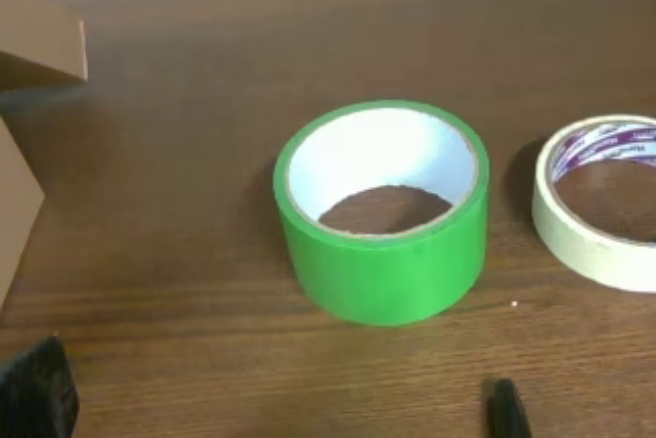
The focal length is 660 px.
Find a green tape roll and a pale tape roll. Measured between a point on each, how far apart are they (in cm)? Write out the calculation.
Green tape roll: at (386, 278), depth ≈ 25.5 cm
Pale tape roll: at (634, 265), depth ≈ 27.3 cm
Difference in the image plane ≈ 10.2 cm
Depth difference = 27.3 - 25.5 = 1.8 cm
Total distance = √(difference in the image plane² + depth difference²) = √(10.2² + 1.8²) = 10.4 cm
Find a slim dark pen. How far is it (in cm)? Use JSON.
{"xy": [508, 418], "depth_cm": 23.9}
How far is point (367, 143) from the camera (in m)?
0.319
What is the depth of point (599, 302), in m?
0.279
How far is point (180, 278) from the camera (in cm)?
30.3
